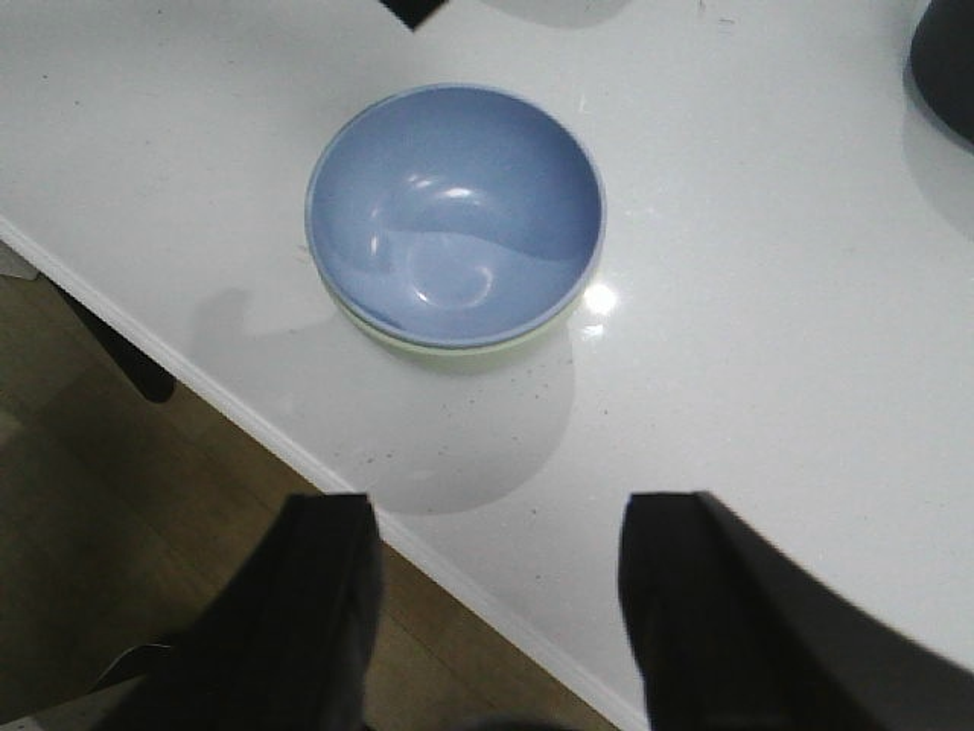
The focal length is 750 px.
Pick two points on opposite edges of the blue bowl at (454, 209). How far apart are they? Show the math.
Actual size ≈ 13.3 cm
Edge pixels: (306, 217), (601, 217)
Size in the image = 601 - 306 = 295 px
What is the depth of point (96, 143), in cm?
45.8
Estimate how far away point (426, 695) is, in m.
0.976
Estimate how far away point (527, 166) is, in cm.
37.9
